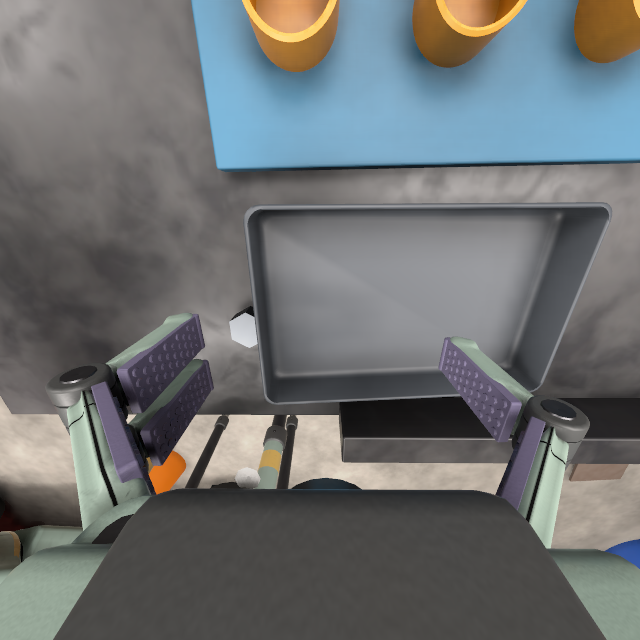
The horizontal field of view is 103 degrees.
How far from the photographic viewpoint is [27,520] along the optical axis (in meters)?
1.89

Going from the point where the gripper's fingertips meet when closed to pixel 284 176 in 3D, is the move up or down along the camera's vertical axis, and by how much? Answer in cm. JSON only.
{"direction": "up", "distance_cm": 11.7}

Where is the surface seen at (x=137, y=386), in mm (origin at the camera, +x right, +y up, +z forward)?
(-60, -22, 84)

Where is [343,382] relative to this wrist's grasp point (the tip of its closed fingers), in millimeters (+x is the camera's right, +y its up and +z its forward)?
(18, -36, 83)

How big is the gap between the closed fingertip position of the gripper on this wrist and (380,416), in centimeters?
13.0

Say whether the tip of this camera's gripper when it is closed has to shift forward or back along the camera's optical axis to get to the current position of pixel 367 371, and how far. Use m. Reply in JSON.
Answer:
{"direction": "forward", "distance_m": 0.093}

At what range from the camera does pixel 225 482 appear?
1688 mm

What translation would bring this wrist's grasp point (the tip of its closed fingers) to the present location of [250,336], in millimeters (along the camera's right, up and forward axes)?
(-59, 3, 78)

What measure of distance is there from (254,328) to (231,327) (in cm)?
1.9

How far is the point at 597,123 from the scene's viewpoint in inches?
5.98

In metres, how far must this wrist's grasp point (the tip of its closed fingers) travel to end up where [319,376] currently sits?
0.10

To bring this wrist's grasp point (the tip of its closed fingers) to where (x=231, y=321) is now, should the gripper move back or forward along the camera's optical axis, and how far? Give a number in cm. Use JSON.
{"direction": "forward", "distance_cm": 7.3}

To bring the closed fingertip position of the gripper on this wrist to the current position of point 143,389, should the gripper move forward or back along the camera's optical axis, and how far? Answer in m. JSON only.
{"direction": "back", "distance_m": 0.045}

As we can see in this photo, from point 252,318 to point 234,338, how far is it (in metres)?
0.03

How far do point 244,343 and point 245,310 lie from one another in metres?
0.03

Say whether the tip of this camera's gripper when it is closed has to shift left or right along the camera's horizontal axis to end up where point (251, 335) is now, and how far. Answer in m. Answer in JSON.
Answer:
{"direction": "left", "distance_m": 0.058}

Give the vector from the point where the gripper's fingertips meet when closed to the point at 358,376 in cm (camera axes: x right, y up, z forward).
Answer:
(3.2, -3.2, 9.0)

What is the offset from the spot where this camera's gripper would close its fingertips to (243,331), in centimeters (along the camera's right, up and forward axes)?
(-6.4, 0.7, 7.6)

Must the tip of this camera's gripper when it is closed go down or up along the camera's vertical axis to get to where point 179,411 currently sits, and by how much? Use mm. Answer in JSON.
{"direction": "down", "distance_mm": 22}

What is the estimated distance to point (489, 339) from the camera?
0.722 feet
